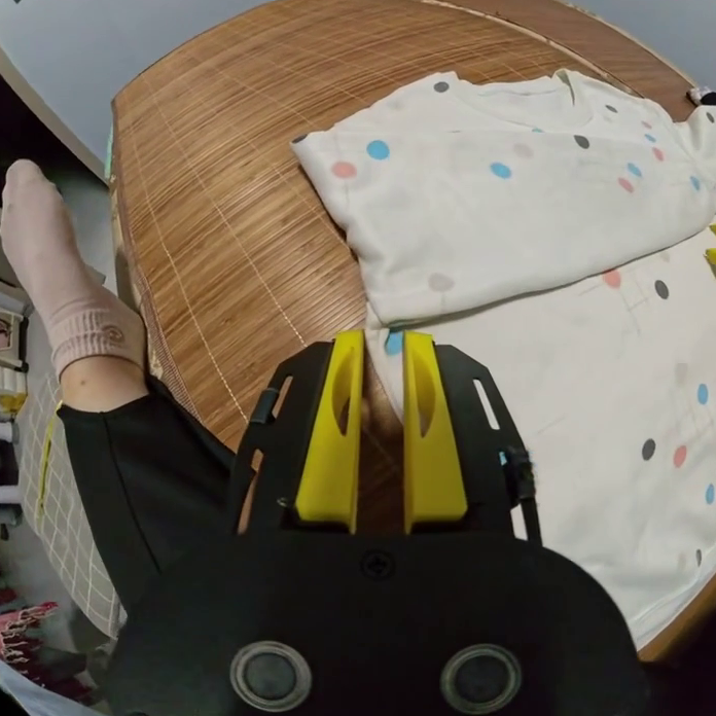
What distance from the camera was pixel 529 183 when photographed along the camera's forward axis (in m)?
0.245

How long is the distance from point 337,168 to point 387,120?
0.369 ft

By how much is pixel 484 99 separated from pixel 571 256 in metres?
0.280

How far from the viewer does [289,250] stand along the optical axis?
0.279 meters

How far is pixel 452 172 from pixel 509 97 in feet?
0.748

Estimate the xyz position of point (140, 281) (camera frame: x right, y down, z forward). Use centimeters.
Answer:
(-27.7, -9.2, 30.2)

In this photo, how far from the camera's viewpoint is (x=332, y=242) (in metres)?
0.274

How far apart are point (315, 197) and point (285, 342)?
165 millimetres

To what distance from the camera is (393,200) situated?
254mm

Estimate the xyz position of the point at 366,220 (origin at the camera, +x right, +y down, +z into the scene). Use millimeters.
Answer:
(7, -126, 250)

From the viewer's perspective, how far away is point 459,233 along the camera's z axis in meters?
0.242

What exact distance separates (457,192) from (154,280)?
359 millimetres

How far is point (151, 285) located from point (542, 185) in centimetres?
46.9

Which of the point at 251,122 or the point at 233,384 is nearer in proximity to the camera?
the point at 233,384

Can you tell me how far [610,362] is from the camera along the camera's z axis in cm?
20.6

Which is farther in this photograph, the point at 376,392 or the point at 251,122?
the point at 251,122

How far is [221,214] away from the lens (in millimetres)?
303

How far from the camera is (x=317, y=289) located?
0.872 feet

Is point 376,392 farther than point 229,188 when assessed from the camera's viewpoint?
No

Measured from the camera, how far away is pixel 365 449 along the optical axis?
0.236 metres

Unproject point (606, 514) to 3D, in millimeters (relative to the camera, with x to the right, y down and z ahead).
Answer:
(222, 148, 182)
